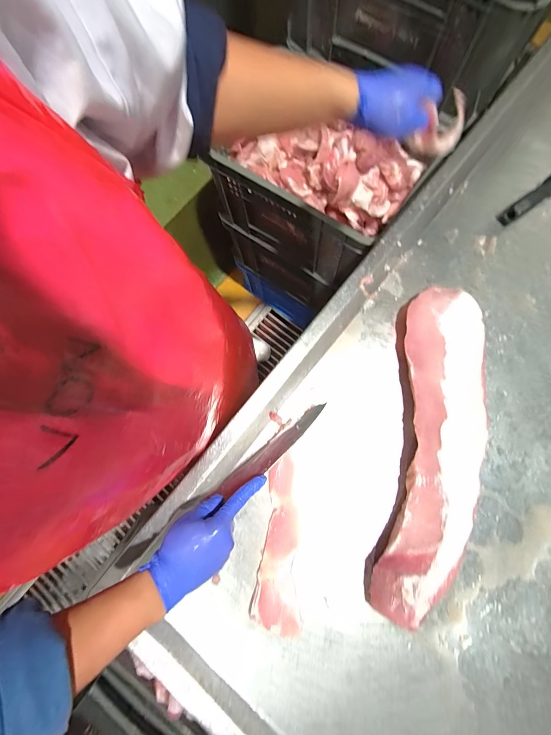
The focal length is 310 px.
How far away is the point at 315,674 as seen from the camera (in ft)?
1.46

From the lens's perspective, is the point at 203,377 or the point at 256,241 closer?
the point at 203,377

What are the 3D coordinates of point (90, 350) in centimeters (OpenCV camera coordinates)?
(-13.4, -1.2, 22.7)

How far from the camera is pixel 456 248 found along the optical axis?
22.66 inches

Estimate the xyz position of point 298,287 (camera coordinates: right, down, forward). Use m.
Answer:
(0.081, -0.273, 1.078)

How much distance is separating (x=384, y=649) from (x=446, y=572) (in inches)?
6.19

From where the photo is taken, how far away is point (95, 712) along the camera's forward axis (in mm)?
677

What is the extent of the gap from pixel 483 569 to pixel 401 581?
14.8 centimetres

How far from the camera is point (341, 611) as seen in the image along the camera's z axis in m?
0.46

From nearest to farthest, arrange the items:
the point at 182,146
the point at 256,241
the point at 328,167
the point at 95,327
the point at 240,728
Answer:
the point at 95,327 → the point at 182,146 → the point at 240,728 → the point at 328,167 → the point at 256,241

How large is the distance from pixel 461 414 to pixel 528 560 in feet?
0.81

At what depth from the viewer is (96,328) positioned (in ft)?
0.74

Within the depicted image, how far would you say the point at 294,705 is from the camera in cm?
43.4

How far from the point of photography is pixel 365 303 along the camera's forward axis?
548 millimetres

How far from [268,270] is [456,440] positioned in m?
0.86

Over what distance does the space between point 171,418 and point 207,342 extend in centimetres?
9.2

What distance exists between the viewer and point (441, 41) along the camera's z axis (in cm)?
61.9

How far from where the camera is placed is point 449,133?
461mm

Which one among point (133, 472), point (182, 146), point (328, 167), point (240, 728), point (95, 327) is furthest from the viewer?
point (328, 167)

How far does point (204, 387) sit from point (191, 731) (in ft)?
2.87

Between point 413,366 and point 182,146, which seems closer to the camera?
point 182,146

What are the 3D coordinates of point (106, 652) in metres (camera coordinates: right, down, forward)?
(-0.168, 0.284, 0.313)

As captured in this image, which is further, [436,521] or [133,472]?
[436,521]
